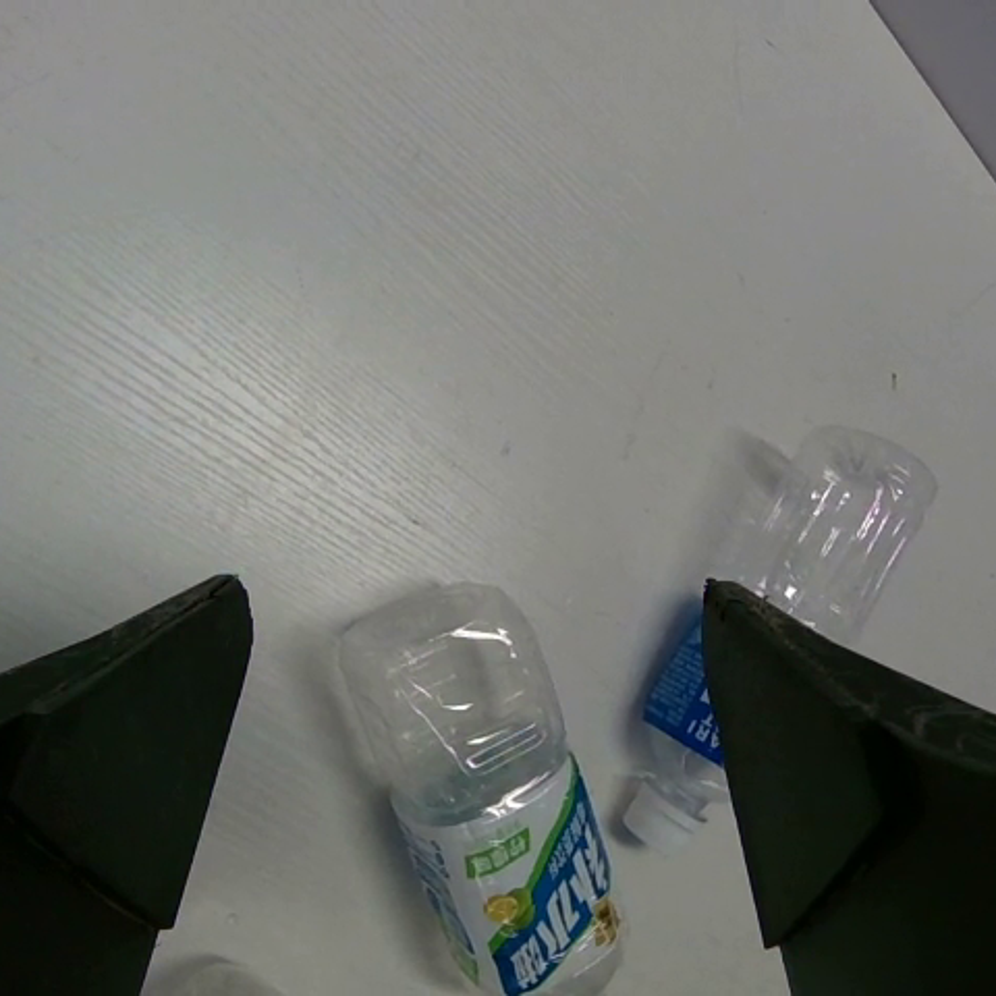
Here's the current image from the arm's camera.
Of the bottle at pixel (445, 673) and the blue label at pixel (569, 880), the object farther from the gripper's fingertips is the blue label.
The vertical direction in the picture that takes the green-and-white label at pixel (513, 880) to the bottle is up.
